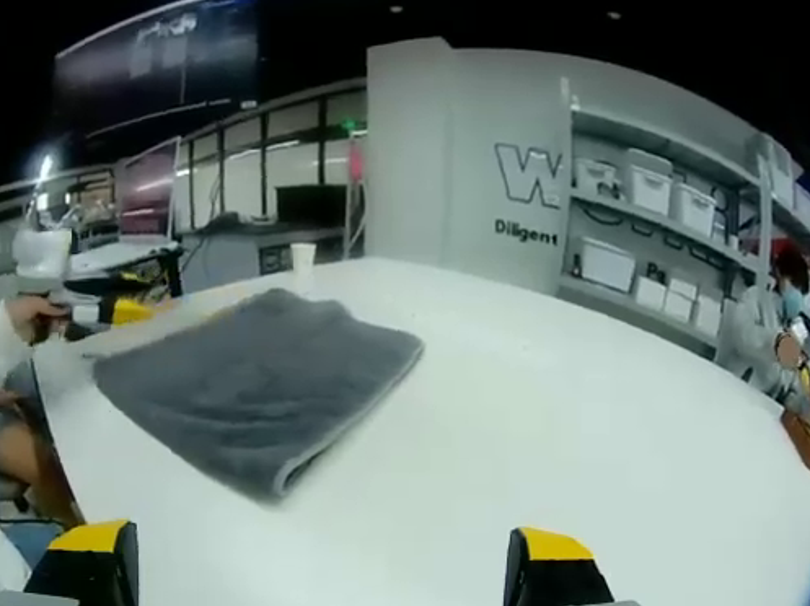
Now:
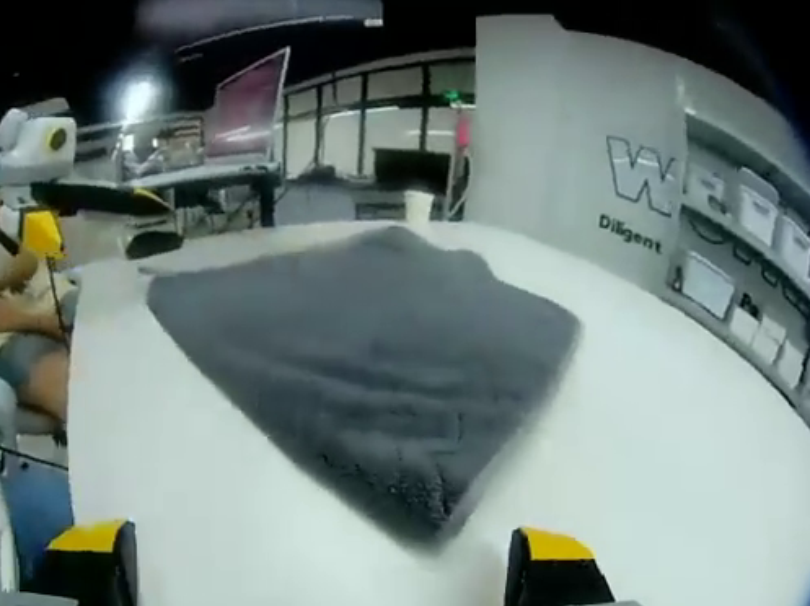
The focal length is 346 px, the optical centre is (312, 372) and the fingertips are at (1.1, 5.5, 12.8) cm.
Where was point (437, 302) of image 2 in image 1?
[295, 354]
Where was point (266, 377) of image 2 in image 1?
[181, 424]
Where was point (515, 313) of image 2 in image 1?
[362, 347]
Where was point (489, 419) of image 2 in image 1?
[302, 431]
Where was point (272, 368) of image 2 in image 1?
[184, 418]
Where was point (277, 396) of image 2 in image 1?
[189, 436]
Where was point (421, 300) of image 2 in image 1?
[283, 356]
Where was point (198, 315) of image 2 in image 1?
[130, 387]
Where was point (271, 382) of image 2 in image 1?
[184, 427]
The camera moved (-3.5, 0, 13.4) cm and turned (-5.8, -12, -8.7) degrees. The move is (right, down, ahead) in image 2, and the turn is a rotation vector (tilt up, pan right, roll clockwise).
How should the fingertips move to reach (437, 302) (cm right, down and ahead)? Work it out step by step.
Same point in image 1: (295, 354)
Lens distortion: too large to triangulate
Estimated depth ≈ 28.4 cm
Right of the camera ≈ 10.9 cm
Down from the camera ≈ -6.1 cm
Offset = (right, down, depth) - fingertips = (10.9, -6.1, 28.4) - (1.1, 5.5, 12.8) = (9.8, -11.6, 15.6) cm
Would the fingertips close on that exact spot? no
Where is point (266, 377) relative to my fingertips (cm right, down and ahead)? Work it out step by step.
Same point in image 1: (181, 424)
Lens distortion: too large to triangulate
Estimated depth ≈ 19.1 cm
Right of the camera = (x - centre x) * depth / focal length = (266 - 312) * 19.1 / 346 = -2.5 cm
Down from the camera = (y - centre y) * depth / focal length = (377 - 372) * 19.1 / 346 = 0.3 cm
Offset = (right, down, depth) - fingertips = (-2.5, 0.3, 19.1) - (1.1, 5.5, 12.8) = (-3.6, -5.2, 6.3) cm
Would the fingertips close on that exact spot? no
